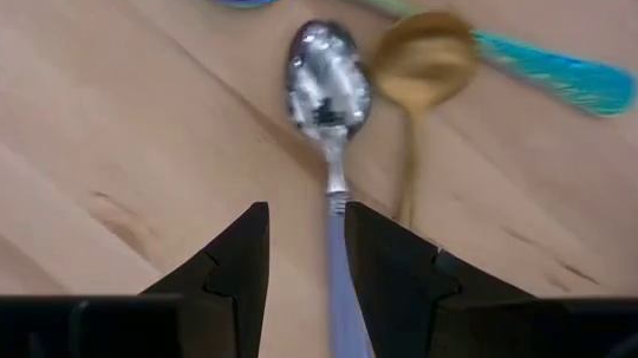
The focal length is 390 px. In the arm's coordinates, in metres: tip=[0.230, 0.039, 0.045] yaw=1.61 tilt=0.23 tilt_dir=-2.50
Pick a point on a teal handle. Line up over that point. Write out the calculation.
Teal handle: at (562, 75)
Going straight down, the gripper lands at: (318, 171)
Offset right in the picture ≈ 0.094 m
Offset up in the picture ≈ 0.040 m
Picture right, in the arm's axes = (cos(yaw), sin(yaw)) = (cos(1.61), sin(1.61)) = (-0.039, 0.999)
Picture up, in the arm's axes = (-sin(yaw), cos(yaw)) = (-0.999, -0.039)
Move = offset right * picture right + offset up * picture up = 0.094 * (-0.039, 0.999) + 0.040 * (-0.999, -0.039) = (-0.044, 0.092) m
Target = tip + move = (0.230, 0.039) + (-0.044, 0.092) = (0.186, 0.131) m
Distance to move = sqrt((-0.044)^2 + 0.092^2) = 0.102 m
Already lined up (within 0.02 m)? 0.102 >= 0.02, so no
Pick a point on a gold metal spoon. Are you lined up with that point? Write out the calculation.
Gold metal spoon: at (421, 77)
Going straight down, the gripper lands at: (318, 171)
Offset right in the picture ≈ 0.040 m
Offset up in the picture ≈ 0.039 m
Picture right, in the arm's axes = (cos(yaw), sin(yaw)) = (cos(1.61), sin(1.61)) = (-0.039, 0.999)
Picture up, in the arm's axes = (-sin(yaw), cos(yaw)) = (-0.999, -0.039)
Move = offset right * picture right + offset up * picture up = 0.040 * (-0.039, 0.999) + 0.039 * (-0.999, -0.039) = (-0.041, 0.038) m
Target = tip + move = (0.230, 0.039) + (-0.041, 0.038) = (0.189, 0.077) m
Distance to move = sqrt((-0.041)^2 + 0.038^2) = 0.056 m
Lined up (within 0.02 m)? 0.056 >= 0.02, so no
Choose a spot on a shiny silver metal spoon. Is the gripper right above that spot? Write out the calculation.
Shiny silver metal spoon: at (325, 95)
Going straight down, the gripper lands at: (318, 171)
Offset right in the picture ≈ 0.002 m
Offset up in the picture ≈ 0.033 m
Picture right, in the arm's axes = (cos(yaw), sin(yaw)) = (cos(1.61), sin(1.61)) = (-0.039, 0.999)
Picture up, in the arm's axes = (-sin(yaw), cos(yaw)) = (-0.999, -0.039)
Move = offset right * picture right + offset up * picture up = 0.002 * (-0.039, 0.999) + 0.033 * (-0.999, -0.039) = (-0.033, 0.001) m
Target = tip + move = (0.230, 0.039) + (-0.033, 0.001) = (0.197, 0.040) m
Distance to move = sqrt((-0.033)^2 + 0.001^2) = 0.033 m
Lined up (within 0.02 m)? 0.033 >= 0.02, so no
